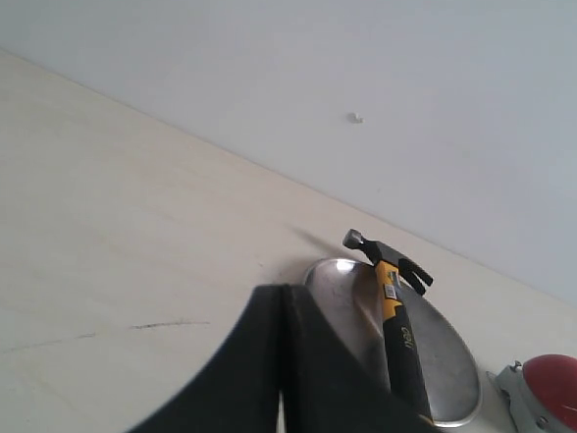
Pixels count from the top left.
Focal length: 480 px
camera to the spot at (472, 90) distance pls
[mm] 608 mm.
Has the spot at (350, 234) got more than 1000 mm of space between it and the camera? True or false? False.
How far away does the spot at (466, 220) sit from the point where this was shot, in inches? 28.2 in.
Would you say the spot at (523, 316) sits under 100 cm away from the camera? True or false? True.
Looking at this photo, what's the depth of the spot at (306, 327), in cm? 9.4 cm.
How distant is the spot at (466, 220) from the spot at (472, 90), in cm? 19.8 cm.
